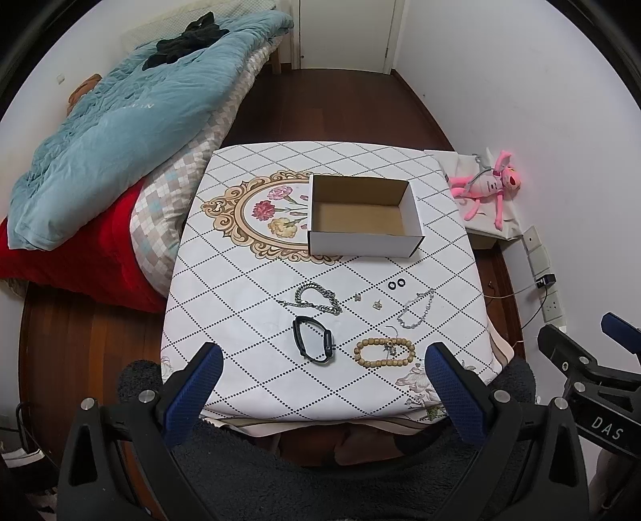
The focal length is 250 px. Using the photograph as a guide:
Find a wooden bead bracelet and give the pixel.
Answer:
(382, 353)

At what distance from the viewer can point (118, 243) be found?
1.238 feet

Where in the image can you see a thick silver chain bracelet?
(318, 301)

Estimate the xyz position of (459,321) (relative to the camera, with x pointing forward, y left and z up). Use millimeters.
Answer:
(363, -233, -84)

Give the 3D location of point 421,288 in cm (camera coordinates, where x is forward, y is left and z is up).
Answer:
(38.6, -16.6, -2.8)

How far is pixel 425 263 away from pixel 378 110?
1.45 metres

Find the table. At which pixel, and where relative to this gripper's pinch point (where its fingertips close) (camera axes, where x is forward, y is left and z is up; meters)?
(240,281), offset (0.251, 0.130, 0.020)

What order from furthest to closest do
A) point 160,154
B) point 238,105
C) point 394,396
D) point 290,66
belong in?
point 290,66 > point 238,105 > point 160,154 > point 394,396

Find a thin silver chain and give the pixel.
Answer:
(416,311)

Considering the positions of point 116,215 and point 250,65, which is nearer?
point 116,215

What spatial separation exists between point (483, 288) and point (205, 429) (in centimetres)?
102.7

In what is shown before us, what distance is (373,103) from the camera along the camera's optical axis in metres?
1.40

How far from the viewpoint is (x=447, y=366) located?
0.09 m

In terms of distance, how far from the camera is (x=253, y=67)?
82.7cm

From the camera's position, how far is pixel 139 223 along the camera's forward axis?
386mm

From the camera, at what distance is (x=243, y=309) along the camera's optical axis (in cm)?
36.2

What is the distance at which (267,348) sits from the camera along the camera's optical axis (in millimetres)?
340

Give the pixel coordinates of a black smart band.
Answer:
(314,339)

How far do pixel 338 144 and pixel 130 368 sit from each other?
2.074 ft

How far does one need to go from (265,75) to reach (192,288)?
7.025ft

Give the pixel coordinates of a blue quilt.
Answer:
(120,120)

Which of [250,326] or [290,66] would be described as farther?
[290,66]

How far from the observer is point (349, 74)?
5.392ft
